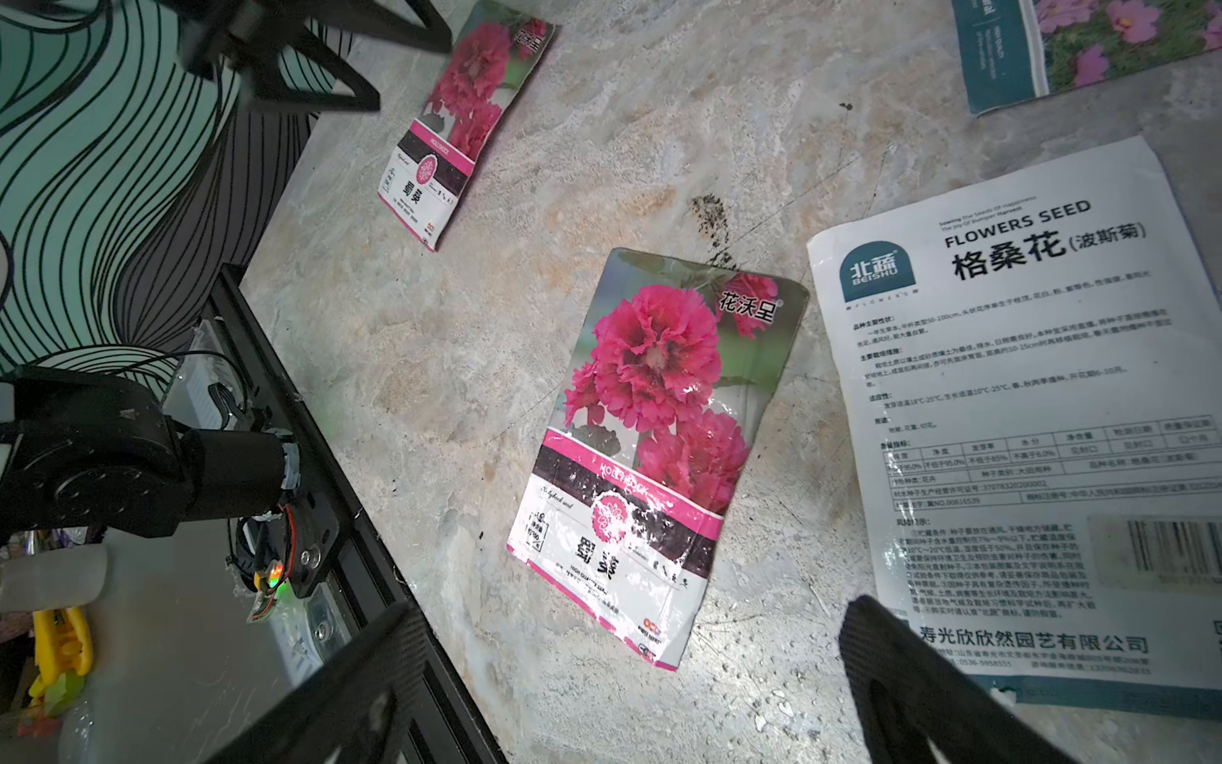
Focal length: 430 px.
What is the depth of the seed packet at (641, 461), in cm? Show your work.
Physical span ≈ 17.5 cm
Endpoints: (588, 613), (711, 266)
Apparent span = √((711 − 588)² + (613 − 266)²) = 368 px
Depth = focal length × physical span ÷ apparent span = 430 × 17.5 ÷ 368 = 20.4 cm
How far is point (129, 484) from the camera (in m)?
0.262
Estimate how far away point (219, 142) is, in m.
0.450
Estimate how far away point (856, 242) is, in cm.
18.7
